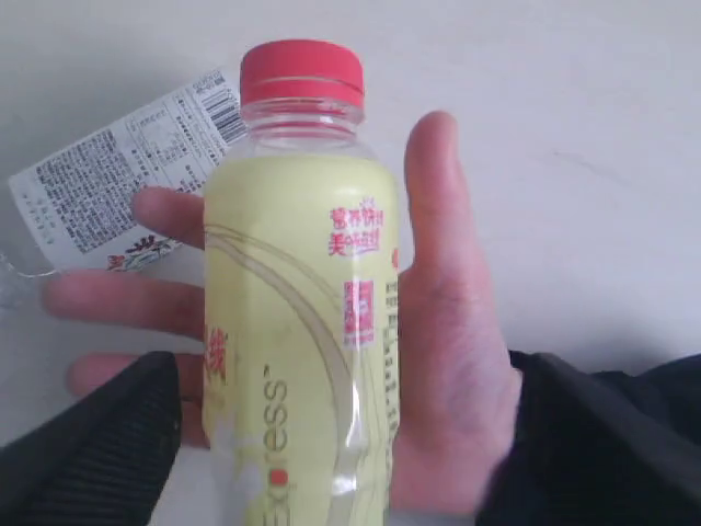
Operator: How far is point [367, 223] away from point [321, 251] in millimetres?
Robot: 12 mm.
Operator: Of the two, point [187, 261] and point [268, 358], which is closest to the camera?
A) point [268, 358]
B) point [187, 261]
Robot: A
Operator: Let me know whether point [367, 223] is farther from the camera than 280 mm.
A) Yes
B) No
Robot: B
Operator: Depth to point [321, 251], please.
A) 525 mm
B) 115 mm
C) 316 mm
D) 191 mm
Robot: B
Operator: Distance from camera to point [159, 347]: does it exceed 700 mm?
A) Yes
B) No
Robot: B
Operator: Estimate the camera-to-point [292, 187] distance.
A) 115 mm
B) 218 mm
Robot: A
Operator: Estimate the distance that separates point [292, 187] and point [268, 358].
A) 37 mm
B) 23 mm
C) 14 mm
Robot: A
